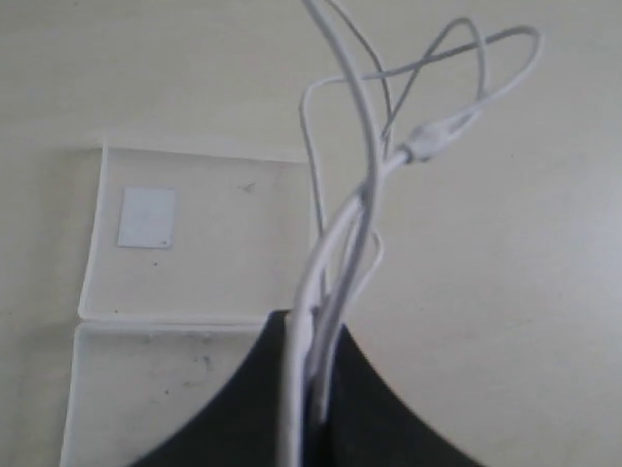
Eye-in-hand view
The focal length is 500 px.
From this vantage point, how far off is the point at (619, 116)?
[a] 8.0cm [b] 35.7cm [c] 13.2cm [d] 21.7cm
b
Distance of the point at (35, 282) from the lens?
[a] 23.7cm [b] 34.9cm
a
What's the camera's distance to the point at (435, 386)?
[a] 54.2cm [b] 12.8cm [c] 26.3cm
c
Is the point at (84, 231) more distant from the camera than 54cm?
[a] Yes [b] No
b
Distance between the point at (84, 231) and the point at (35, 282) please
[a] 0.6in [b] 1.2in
b
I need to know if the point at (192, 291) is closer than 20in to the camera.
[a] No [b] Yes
b
